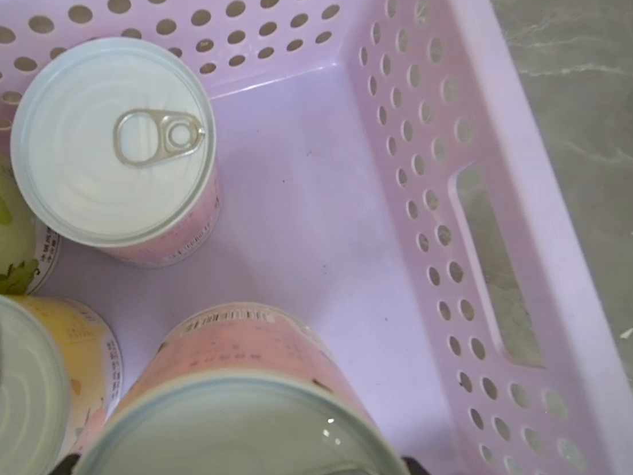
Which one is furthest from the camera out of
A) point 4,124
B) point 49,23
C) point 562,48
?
point 562,48

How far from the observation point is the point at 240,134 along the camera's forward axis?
0.666 feet

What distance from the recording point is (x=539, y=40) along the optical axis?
0.825 ft

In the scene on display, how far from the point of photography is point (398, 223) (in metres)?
0.209

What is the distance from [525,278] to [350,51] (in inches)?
5.25

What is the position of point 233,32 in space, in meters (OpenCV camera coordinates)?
(-0.038, -0.085, 0.171)

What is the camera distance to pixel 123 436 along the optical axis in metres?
0.063

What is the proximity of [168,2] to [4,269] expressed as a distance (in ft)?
0.390

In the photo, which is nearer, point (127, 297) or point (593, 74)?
point (127, 297)

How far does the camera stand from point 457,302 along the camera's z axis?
17.9 centimetres

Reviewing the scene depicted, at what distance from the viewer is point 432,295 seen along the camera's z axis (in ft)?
0.639

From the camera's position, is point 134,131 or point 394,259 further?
point 394,259

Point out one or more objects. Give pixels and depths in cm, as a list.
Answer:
- pink can (232,450): 6.7 cm

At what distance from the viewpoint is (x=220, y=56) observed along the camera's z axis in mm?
180

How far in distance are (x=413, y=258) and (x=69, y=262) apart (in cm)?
17.2

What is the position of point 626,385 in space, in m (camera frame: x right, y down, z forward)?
(0.086, 0.040, 0.130)

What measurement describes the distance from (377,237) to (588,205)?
11.4cm

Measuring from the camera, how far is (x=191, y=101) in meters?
0.140
